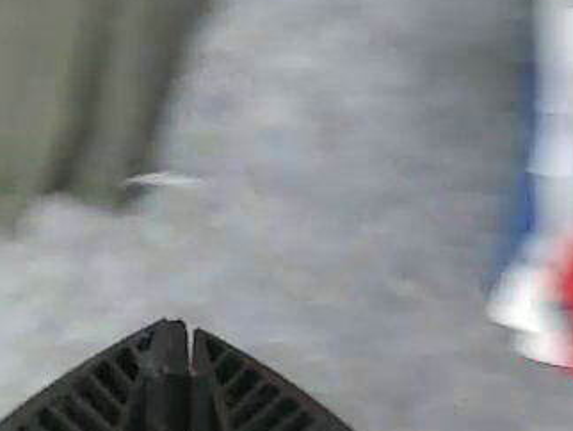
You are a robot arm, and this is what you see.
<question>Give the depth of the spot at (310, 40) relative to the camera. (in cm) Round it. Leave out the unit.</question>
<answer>24</answer>
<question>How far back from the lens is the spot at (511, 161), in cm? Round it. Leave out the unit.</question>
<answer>25</answer>
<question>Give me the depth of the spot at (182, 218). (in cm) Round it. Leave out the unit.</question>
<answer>25</answer>
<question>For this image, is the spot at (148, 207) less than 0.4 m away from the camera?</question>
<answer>Yes.</answer>
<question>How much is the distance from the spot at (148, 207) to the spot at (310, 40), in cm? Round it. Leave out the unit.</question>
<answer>7</answer>
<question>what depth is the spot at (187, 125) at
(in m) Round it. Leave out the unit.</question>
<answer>0.24</answer>
